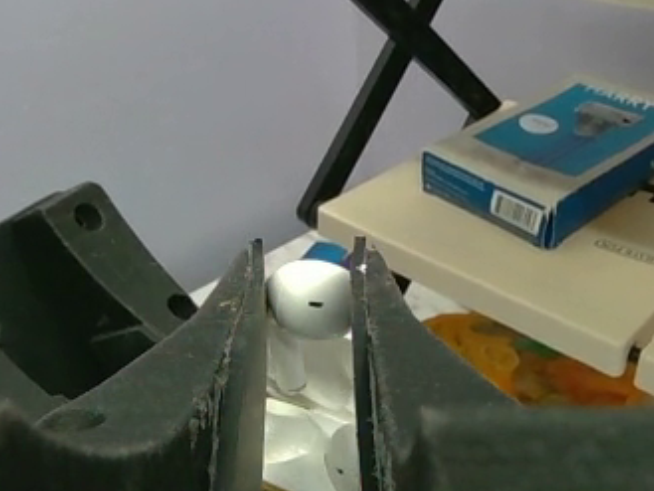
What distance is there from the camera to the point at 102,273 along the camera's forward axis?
0.614ft

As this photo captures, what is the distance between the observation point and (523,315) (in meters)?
0.448

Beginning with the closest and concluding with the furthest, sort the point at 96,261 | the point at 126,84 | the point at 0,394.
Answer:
the point at 0,394, the point at 96,261, the point at 126,84

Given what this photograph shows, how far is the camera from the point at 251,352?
0.112 m

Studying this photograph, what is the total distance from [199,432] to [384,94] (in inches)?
20.31

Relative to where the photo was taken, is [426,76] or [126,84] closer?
[126,84]

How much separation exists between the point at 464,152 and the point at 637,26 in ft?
0.766

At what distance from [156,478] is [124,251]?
0.141m

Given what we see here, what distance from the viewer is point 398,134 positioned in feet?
3.111

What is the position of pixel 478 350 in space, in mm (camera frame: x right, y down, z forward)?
(116, 80, 604)

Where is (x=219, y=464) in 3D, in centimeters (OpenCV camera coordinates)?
(-1.2, 2.4, 8.7)

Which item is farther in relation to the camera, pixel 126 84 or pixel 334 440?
pixel 126 84

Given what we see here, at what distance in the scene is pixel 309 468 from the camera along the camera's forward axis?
0.176 m

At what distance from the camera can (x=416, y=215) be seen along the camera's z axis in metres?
0.532

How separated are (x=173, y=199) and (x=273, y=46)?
0.664 ft

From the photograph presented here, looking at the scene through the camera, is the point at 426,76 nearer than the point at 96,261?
No

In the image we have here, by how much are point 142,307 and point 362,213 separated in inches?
14.14

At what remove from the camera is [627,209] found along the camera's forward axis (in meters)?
0.527

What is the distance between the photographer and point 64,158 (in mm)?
747

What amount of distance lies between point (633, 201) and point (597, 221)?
0.129 feet

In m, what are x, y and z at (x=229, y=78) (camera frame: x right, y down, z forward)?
(-0.105, -0.182, 0.838)

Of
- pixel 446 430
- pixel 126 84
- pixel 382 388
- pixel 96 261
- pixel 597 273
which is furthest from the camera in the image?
pixel 126 84

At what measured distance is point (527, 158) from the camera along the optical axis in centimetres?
53.2
